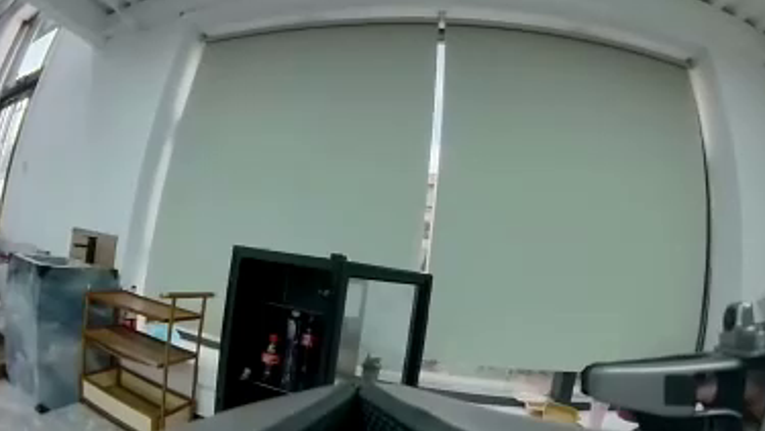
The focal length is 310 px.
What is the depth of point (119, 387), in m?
1.580
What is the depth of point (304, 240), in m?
1.674
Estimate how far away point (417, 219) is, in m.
1.575
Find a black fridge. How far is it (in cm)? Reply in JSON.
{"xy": [307, 321], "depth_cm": 116.4}
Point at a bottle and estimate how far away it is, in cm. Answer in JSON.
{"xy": [270, 358], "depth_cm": 99.0}
